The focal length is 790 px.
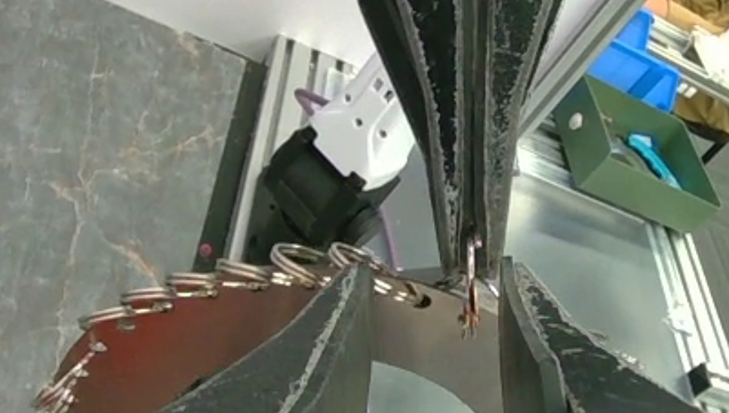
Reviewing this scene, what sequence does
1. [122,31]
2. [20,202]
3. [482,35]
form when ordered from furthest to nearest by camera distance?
1. [122,31]
2. [20,202]
3. [482,35]

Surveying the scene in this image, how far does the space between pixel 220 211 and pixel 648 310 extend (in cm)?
49.5

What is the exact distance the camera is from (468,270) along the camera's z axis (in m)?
0.164

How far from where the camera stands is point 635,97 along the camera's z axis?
1065 millimetres

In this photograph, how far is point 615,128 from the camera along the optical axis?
1080 mm

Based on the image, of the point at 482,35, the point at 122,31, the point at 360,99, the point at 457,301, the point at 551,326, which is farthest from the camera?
the point at 122,31

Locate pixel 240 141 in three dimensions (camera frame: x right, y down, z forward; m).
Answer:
(-0.113, -0.062, 0.744)

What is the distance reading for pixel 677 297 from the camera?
2.978 ft

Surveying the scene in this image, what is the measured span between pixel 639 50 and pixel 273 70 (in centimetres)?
60.7

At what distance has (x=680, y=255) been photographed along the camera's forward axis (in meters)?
0.974

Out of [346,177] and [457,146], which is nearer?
[457,146]

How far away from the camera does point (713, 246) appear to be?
2.689 metres

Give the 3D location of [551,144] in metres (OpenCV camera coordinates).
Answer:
(0.242, -0.080, 0.990)

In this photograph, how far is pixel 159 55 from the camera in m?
0.764

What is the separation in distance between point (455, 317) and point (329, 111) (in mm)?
381

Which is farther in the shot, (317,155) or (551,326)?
(317,155)

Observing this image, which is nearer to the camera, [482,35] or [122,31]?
[482,35]

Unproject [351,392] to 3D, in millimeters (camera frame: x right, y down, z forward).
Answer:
(-1, 25, 109)

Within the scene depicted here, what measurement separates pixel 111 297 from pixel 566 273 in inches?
18.76

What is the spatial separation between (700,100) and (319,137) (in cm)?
119.8

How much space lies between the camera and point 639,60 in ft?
3.425

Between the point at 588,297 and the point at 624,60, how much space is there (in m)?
0.389

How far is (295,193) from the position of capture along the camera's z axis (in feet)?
1.849
